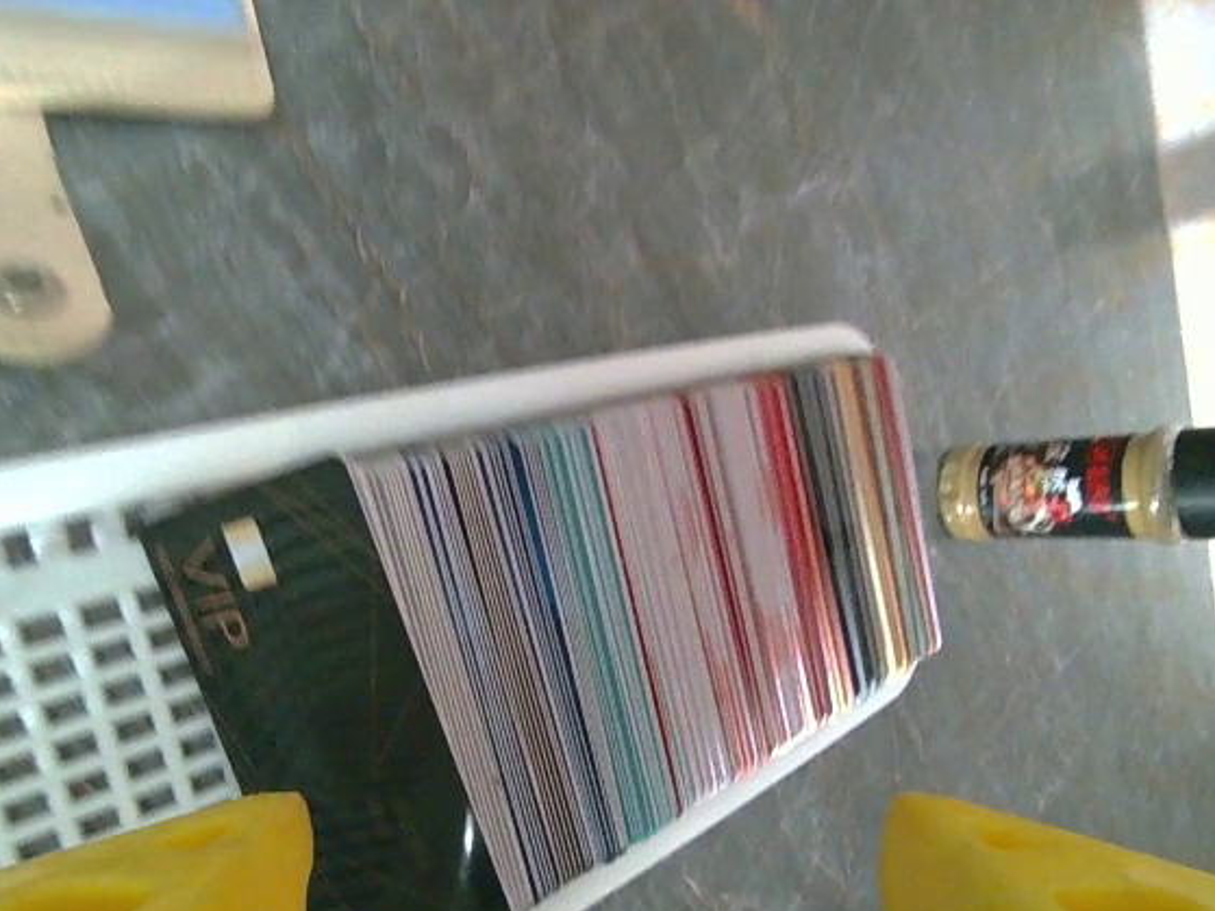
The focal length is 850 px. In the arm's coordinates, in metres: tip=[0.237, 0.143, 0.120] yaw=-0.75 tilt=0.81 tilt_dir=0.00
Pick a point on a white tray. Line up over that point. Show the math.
White tray: at (94, 705)
Going straight down, the gripper lands at: (377, 743)
Error right in the picture ~ -0.037 m
Error up in the picture ~ 0.004 m
Picture right, in the arm's axes = (cos(yaw), sin(yaw)) = (cos(-0.75), sin(-0.75)) = (0.732, -0.682)
Picture up, in the arm's axes = (-sin(yaw), cos(yaw)) = (0.682, 0.732)
Move = error right * picture right + error up * picture up = -0.037 * (0.732, -0.682) + 0.004 * (0.682, 0.732) = (-0.024, 0.028) m
Target = tip + move = (0.237, 0.143) + (-0.024, 0.028) = (0.213, 0.171) m
Length of the move = sqrt((-0.024)**2 + 0.028**2) = 0.037 m
Lined up before the move (within 0.02 m)? 0.037 >= 0.02, so no
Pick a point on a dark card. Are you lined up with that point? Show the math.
Dark card: at (287, 618)
Going straight down, the gripper lands at: (377, 743)
Error right in the picture ~ -0.013 m
Error up in the picture ~ 0.021 m
Picture right, in the arm's axes = (cos(yaw), sin(yaw)) = (cos(-0.75), sin(-0.75)) = (0.732, -0.682)
Picture up, in the arm's axes = (-sin(yaw), cos(yaw)) = (0.682, 0.732)
Move = error right * picture right + error up * picture up = -0.013 * (0.732, -0.682) + 0.021 * (0.682, 0.732) = (0.005, 0.024) m
Target = tip + move = (0.237, 0.143) + (0.005, 0.024) = (0.242, 0.167) m
Length of the move = sqrt(0.005**2 + 0.024**2) = 0.025 m
Lined up (within 0.02 m)? 0.025 >= 0.02, so no
